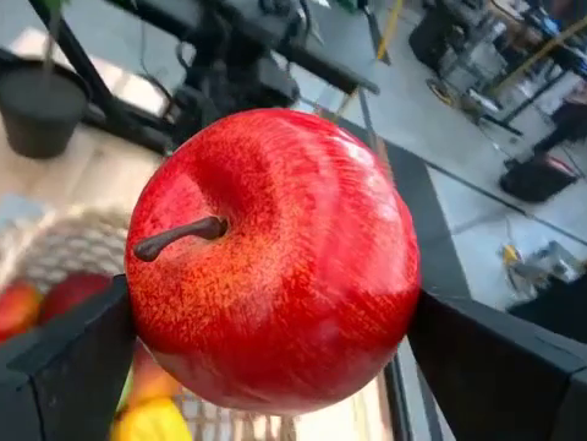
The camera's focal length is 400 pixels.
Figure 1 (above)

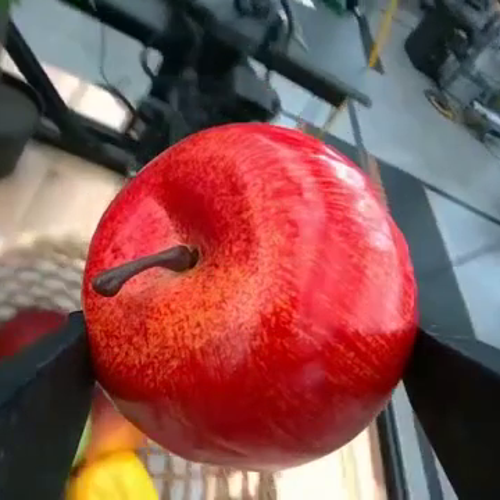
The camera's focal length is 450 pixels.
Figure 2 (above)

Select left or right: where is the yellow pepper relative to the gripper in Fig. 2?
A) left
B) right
A
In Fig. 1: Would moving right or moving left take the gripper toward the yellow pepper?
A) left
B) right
A
